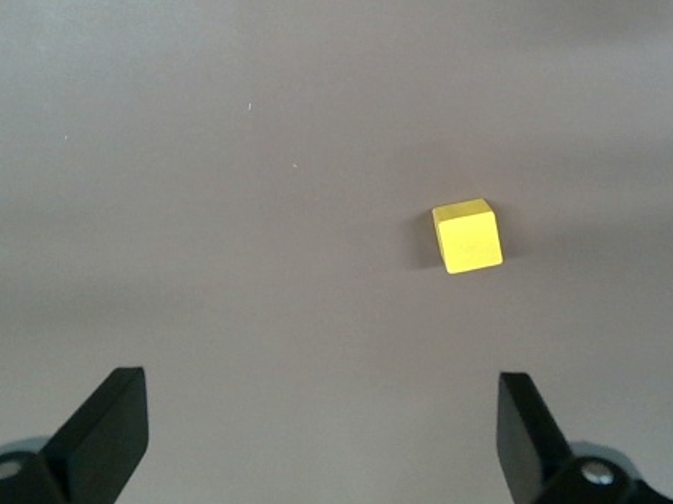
<question>What distance is the yellow block at 468,237 from the camera at?
A) 40.6 in
B) 20.6 in
C) 80.2 in
D) 158.4 in</question>
<answer>B) 20.6 in</answer>
<question>lateral offset of the yellow block at 468,237 from the gripper fingers?
A) right 4.0 in
B) left 4.0 in</question>
<answer>A) right 4.0 in</answer>
